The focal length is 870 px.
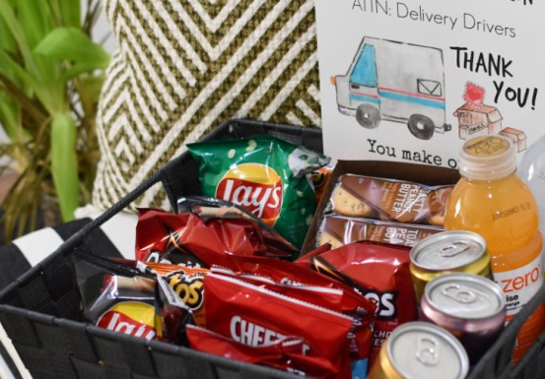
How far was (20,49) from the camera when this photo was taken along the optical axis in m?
1.38

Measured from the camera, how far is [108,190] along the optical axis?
1.18m

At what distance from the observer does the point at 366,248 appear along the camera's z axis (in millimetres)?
770

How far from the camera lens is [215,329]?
2.43 feet

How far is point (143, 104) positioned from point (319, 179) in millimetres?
273

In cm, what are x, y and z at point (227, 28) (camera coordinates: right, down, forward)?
(-5, -18, 99)

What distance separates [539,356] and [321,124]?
0.37m

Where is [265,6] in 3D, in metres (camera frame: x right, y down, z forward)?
(-0.01, -0.20, 0.97)

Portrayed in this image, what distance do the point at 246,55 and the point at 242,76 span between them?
26 millimetres

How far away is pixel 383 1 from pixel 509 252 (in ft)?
1.01

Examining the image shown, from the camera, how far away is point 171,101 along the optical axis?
3.45 ft

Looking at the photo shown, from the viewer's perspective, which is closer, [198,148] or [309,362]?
[309,362]

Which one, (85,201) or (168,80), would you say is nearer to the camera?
(168,80)

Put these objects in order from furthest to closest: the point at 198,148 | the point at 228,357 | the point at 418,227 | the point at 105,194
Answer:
the point at 105,194
the point at 198,148
the point at 418,227
the point at 228,357

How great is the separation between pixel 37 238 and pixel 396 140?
0.48 meters

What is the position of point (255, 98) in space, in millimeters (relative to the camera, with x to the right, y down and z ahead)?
(-19, -106, 1019)

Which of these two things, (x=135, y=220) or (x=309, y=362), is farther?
(x=135, y=220)

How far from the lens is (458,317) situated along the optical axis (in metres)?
0.61

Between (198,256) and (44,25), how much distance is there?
2.19 ft

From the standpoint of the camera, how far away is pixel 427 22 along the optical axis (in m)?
0.86

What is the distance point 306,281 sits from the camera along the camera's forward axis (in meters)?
0.76

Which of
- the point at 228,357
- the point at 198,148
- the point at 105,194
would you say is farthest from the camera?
the point at 105,194

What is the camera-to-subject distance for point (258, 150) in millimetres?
937
